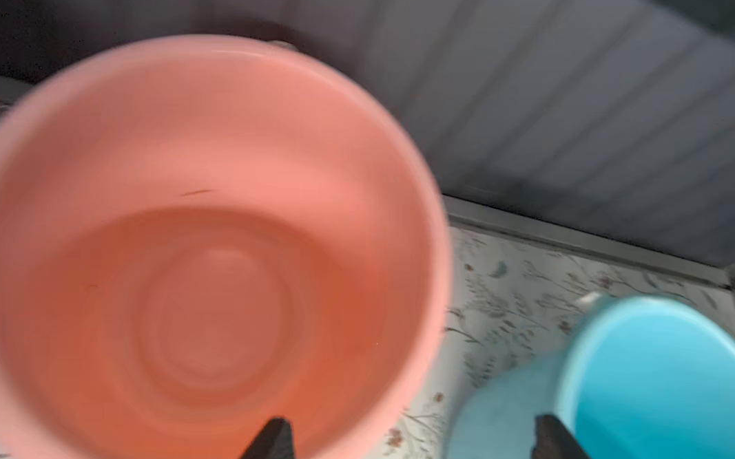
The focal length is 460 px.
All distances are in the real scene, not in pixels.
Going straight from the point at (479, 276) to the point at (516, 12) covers 260 mm.
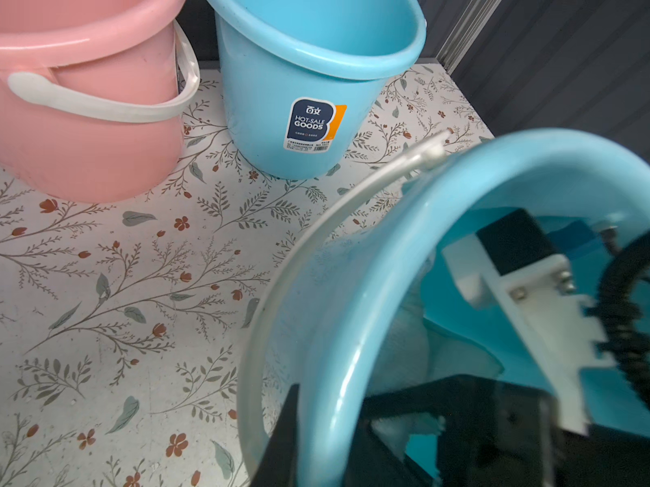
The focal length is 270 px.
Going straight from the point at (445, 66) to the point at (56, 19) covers 716 mm.
